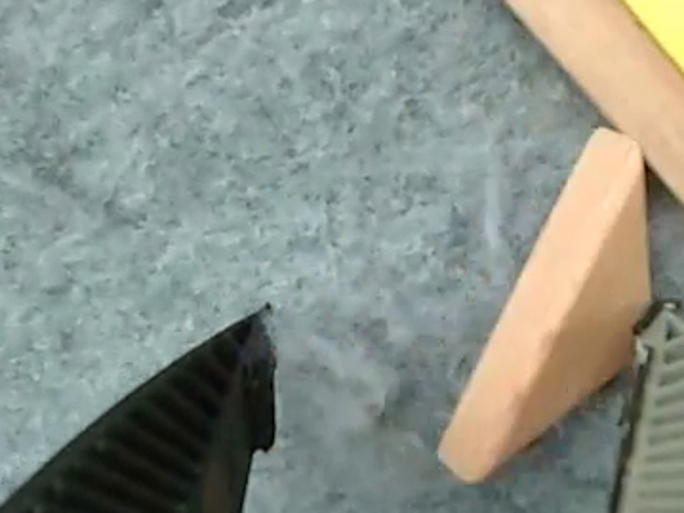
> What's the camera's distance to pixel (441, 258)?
12.2 cm
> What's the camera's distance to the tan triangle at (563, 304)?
10.9 cm
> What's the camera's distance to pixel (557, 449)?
13.5 cm
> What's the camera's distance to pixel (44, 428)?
13.7 cm
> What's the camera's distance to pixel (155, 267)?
12.4 cm
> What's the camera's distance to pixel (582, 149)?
11.4 cm
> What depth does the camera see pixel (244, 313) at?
12.7 cm
